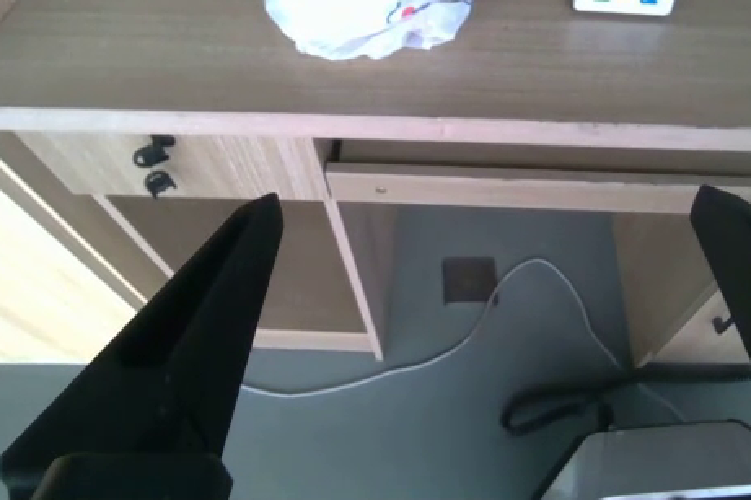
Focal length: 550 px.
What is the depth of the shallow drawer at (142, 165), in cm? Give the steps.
True size: about 29.0 cm
Opposite edges: (45, 163), (321, 169)
Size in pixels = sqrt((321 - 45)^2 + (169 - 163)^2) = 276 px
Distance = focal length * true size / size in pixels = 550 * 29.0 / 276 = 57.8 cm
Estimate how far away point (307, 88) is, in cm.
48.9
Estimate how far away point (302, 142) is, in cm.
52.5
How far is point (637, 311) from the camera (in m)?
1.06
